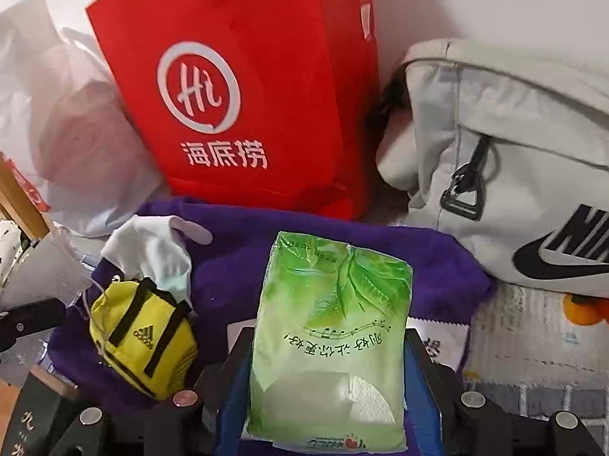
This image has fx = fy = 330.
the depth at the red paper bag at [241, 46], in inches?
Around 7.4 in.
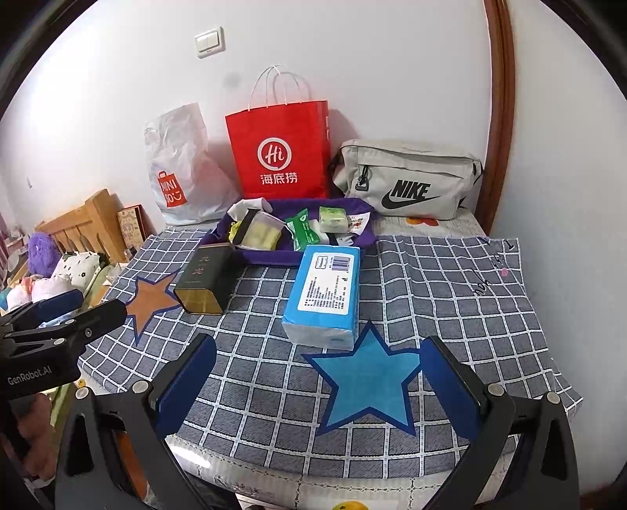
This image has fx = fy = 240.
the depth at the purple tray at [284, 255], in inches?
Around 17.0 in.
